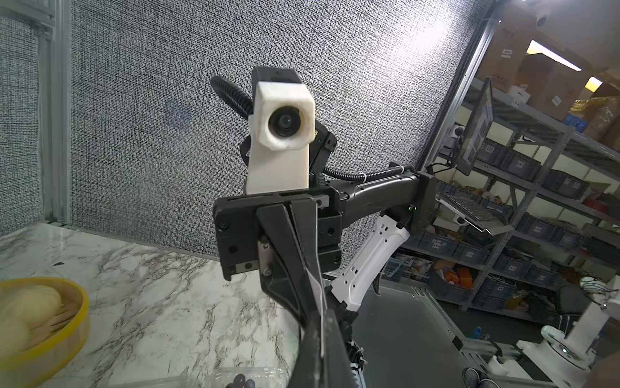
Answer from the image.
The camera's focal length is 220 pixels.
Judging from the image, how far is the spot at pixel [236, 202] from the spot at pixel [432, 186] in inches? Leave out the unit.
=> 14.8
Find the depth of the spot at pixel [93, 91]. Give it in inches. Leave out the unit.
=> 21.0
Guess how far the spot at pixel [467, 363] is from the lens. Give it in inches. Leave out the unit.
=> 24.5
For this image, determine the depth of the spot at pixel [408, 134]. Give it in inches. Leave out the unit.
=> 26.8
